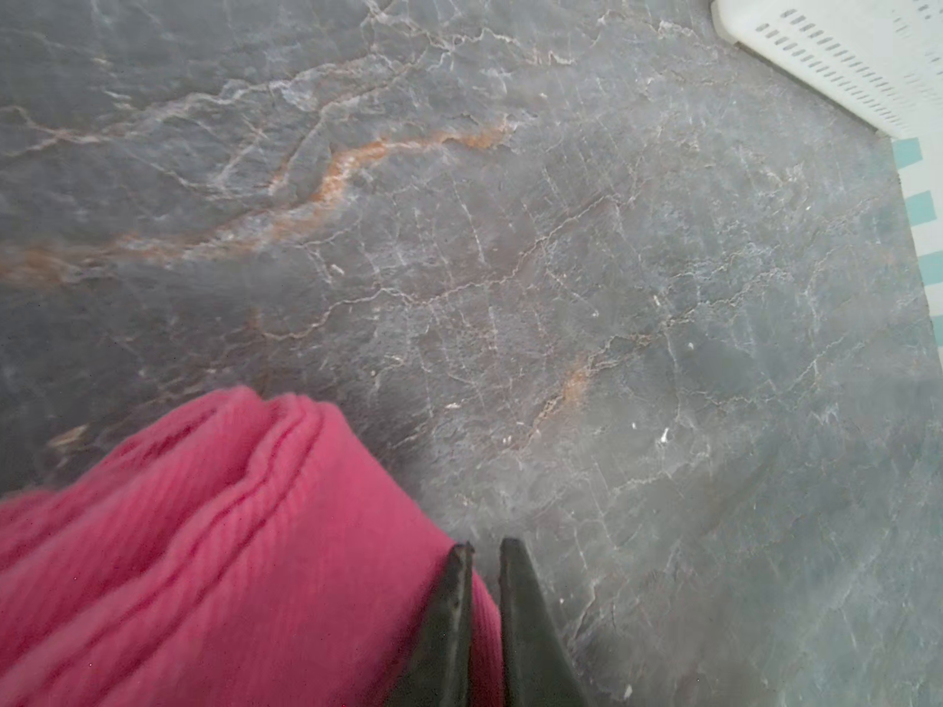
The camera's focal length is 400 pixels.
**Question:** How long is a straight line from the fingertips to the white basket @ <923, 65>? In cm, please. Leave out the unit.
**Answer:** 41.3

